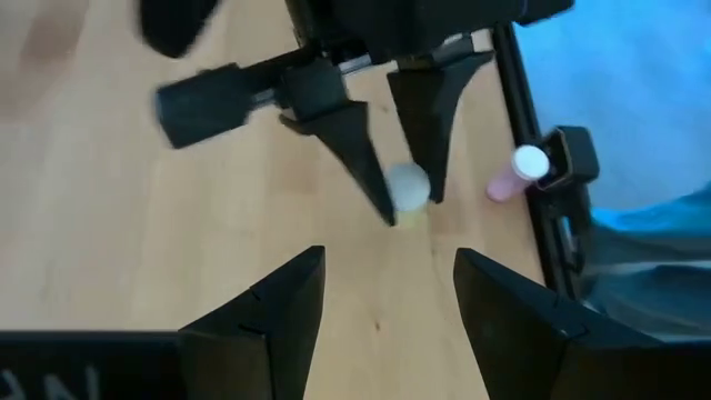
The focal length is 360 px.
Looking down the gripper's axis, the fingertips are behind the white cap @ (529,160) by 172 mm.
The TCP must translate sideways to align with the white cap @ (529,160), by 119 mm right.
